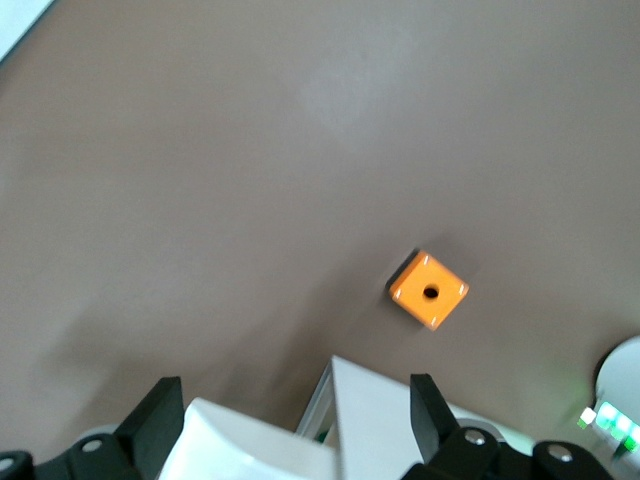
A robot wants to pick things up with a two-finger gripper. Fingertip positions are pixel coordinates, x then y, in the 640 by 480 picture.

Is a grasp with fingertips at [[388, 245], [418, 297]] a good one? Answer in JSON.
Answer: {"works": false, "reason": "finger_hits_object"}

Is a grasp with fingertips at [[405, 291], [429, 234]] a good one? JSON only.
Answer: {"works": false, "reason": "finger_hits_object"}

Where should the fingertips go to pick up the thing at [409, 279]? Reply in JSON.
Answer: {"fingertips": [[409, 314], [435, 257]]}

